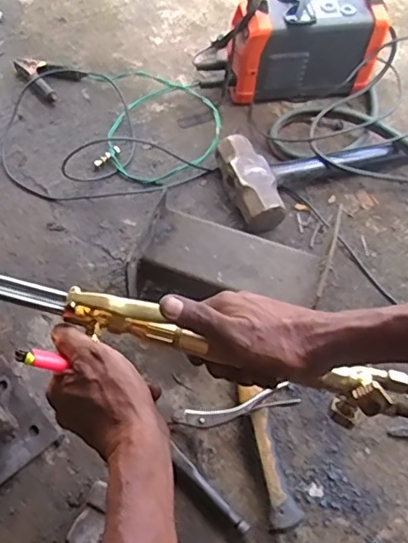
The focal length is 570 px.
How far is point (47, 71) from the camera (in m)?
1.13
